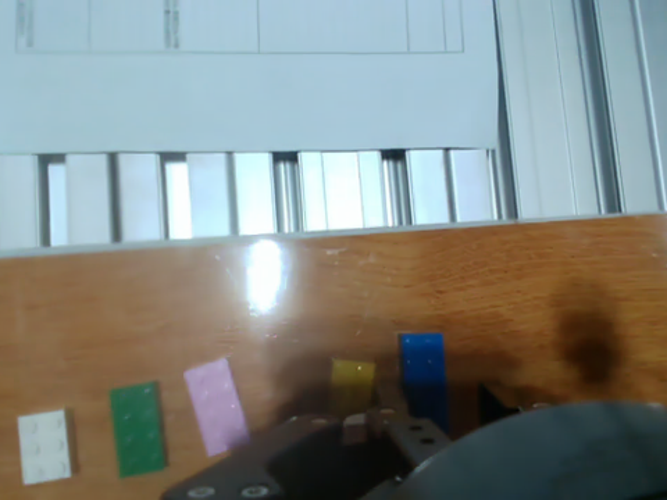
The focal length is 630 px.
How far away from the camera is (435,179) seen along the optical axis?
26.3cm

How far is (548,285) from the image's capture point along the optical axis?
0.850 feet

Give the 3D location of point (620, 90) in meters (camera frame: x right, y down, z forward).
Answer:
(0.125, -0.069, 0.274)

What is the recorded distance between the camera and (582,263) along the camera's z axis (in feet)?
0.858

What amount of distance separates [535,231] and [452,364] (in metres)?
0.066

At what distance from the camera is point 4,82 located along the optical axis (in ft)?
0.822

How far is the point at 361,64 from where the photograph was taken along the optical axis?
264mm

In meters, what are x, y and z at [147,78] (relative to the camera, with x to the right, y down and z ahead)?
(-0.075, -0.070, 0.256)

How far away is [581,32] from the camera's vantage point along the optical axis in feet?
0.905

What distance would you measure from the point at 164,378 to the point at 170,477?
37 millimetres

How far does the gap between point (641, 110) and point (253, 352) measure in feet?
0.640

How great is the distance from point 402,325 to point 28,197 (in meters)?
0.156

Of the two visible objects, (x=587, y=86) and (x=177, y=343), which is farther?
(x=587, y=86)

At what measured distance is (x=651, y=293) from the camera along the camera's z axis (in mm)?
263

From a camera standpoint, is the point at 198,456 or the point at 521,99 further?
the point at 521,99

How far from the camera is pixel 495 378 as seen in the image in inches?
9.93

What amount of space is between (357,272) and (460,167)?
0.063m

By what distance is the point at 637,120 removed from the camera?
0.897 feet

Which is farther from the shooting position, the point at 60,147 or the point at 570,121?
the point at 570,121

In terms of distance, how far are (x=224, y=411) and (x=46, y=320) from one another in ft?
0.252

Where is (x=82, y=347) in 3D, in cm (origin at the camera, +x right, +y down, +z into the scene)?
(-9.5, 3.7, 24.0)
